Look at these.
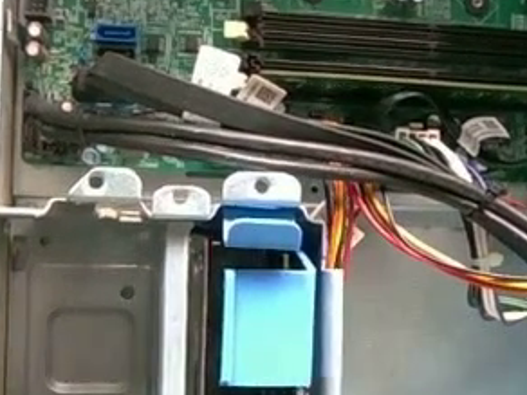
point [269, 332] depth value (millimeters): 158
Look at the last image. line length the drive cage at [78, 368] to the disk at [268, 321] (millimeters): 168
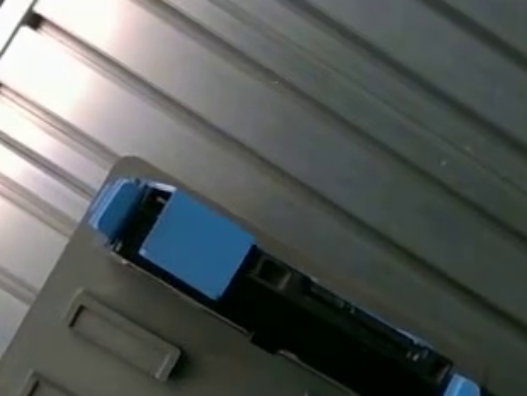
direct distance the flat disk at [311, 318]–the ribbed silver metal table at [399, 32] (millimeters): 215
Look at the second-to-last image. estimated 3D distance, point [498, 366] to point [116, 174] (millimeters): 244
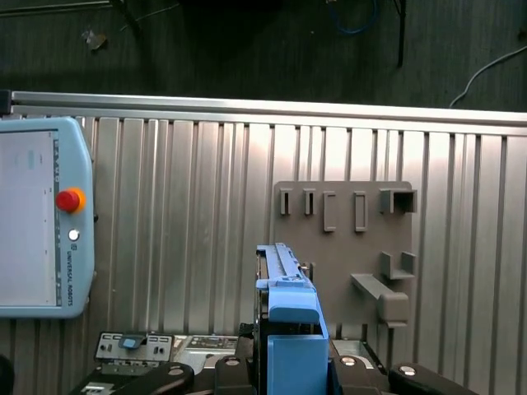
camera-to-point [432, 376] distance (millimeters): 101
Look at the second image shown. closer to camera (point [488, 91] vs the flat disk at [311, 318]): flat disk at [311, 318]
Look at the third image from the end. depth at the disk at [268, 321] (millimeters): 158
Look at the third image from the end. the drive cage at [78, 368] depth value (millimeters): 299
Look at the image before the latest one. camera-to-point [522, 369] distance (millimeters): 365
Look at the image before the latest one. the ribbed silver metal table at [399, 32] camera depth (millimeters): 361
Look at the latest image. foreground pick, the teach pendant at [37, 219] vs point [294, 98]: teach pendant at [37, 219]
